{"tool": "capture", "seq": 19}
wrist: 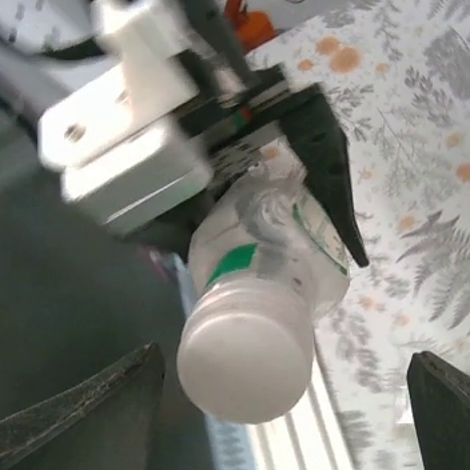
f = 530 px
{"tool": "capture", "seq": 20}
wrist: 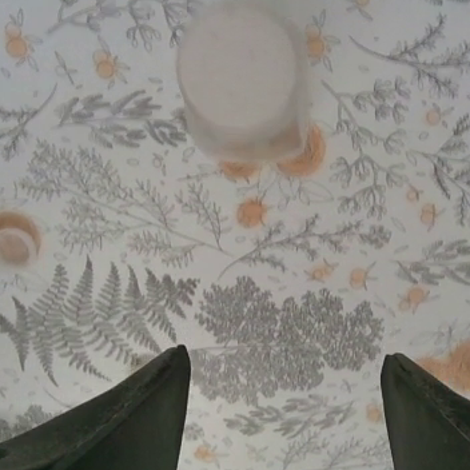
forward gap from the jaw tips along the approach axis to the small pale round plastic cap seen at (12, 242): 7.4 in
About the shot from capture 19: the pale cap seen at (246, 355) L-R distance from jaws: Left: 0.4 in
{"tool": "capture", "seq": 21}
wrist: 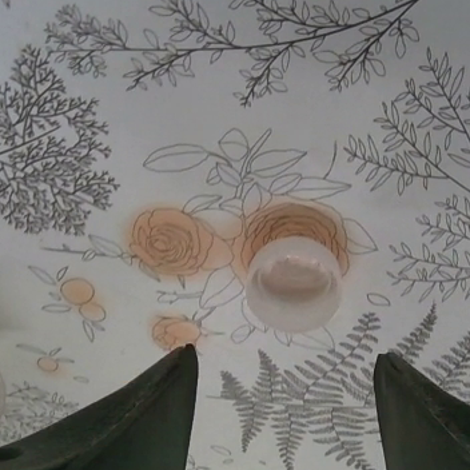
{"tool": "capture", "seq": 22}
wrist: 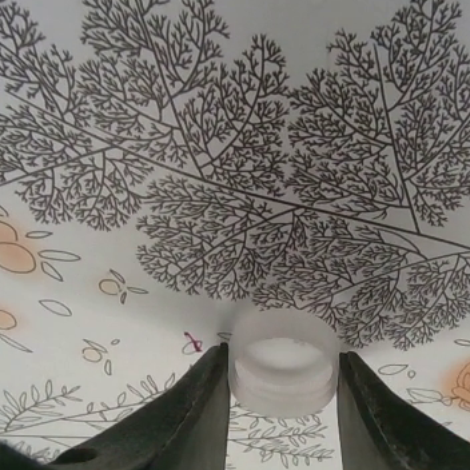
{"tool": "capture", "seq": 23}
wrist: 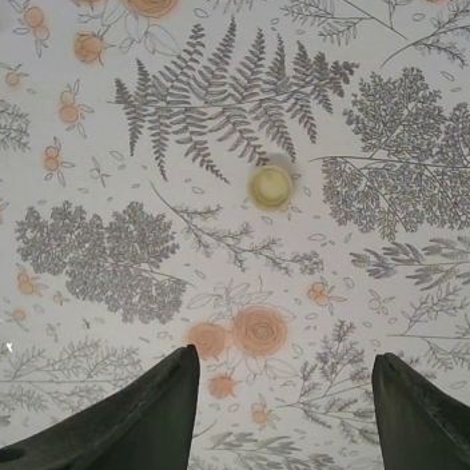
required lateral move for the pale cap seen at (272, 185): Left
